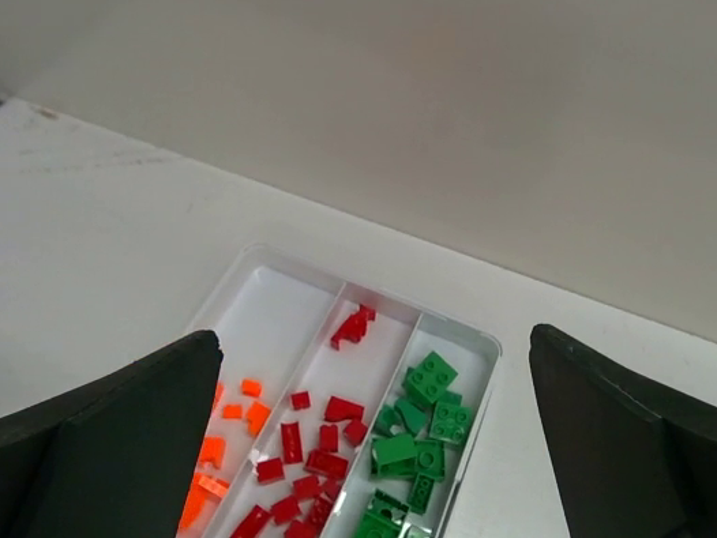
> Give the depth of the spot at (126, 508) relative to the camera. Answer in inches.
Its depth is about 3.9 in.
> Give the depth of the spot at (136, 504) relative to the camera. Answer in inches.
Its depth is about 4.1 in.
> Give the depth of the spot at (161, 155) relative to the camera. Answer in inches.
Its depth is about 25.8 in.
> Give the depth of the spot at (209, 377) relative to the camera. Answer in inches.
Its depth is about 5.6 in.
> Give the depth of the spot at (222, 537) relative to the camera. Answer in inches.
Its depth is about 16.8 in.
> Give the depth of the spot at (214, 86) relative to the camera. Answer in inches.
Its depth is about 21.2 in.
